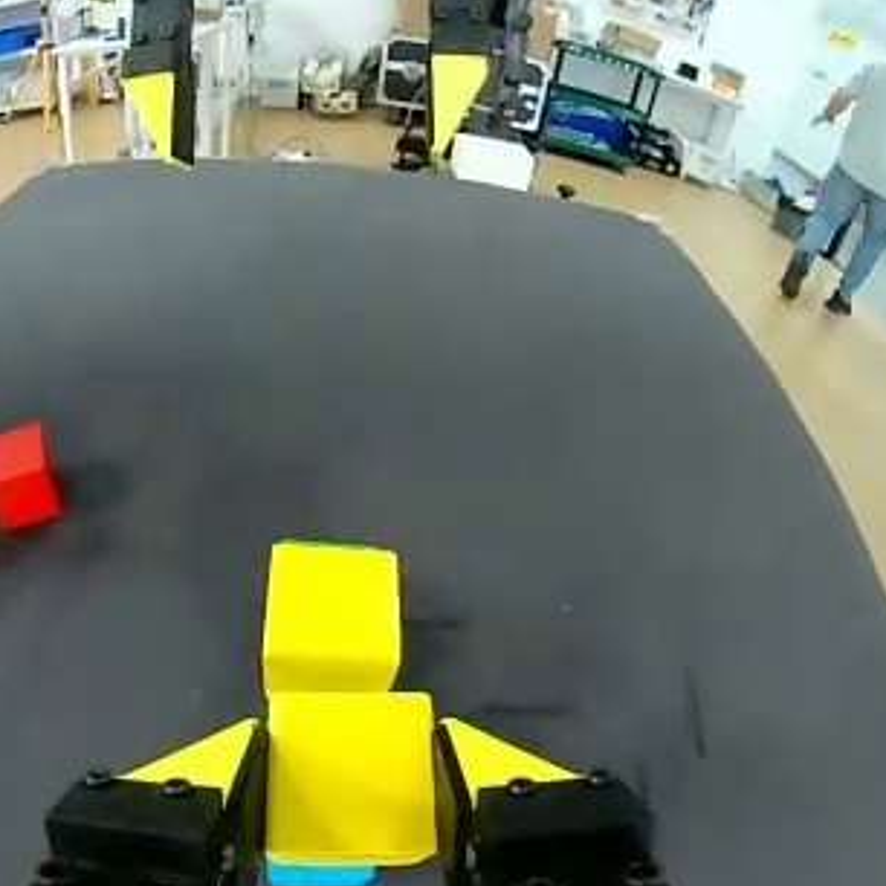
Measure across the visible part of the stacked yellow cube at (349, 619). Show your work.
Real size ≈ 3.0 cm
Edge pixels: (264, 619), (401, 619)
Apparent size = 401 - 264 = 137 px
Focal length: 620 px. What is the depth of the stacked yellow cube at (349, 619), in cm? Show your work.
Depth = focal length * real size / apparent size = 620 * 3.0 / 137 = 13.6 cm
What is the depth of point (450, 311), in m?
0.384
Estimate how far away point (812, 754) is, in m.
0.209
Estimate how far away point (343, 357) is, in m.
0.340
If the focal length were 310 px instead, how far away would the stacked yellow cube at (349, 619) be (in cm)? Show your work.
Depth = focal length * real size / apparent size = 310 * 3.0 / 137 = 6.8 cm
